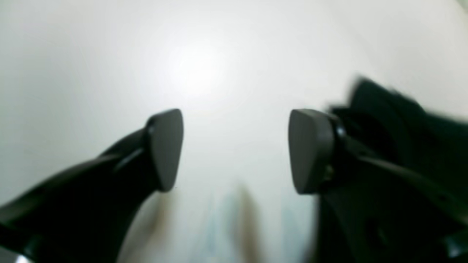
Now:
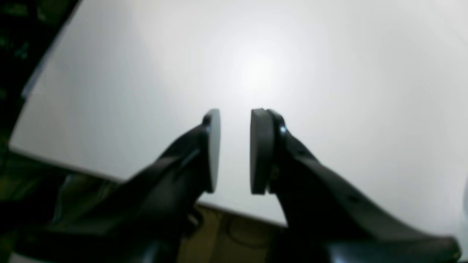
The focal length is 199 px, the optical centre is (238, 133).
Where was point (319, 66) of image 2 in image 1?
[185, 96]
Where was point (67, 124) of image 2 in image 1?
out of view
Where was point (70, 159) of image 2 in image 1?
out of view
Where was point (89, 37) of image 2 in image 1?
out of view
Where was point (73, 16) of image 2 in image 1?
out of view
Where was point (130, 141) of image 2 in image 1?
out of view
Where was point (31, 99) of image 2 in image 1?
out of view
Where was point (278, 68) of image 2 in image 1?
[125, 96]
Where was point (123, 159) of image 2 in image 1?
out of view
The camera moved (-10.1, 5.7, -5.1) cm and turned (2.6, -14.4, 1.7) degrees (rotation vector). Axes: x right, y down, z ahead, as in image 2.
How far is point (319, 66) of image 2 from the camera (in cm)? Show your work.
Same point in image 1: (185, 96)
Lens distortion: small
Without the rotation = (185, 96) rotated by (-2.6, 14.4, -1.7) degrees = (236, 107)
Shift in x = 236 - 319 = -83 px
Pixels from centre = 236 - 238 = -2 px
Depth = (focal length × move right - pixels from centre × move ahead) / shift = (199 × (-10.1) - (-2) × (-5.1)) / (-83) = (-2009.9 - 10.2) / (-83) = -2020.1 / (-83) = 24.3 cm
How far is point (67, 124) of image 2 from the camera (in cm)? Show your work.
Same point in image 1: out of view, so can't triangulate
Depth ≈ 22.4 cm
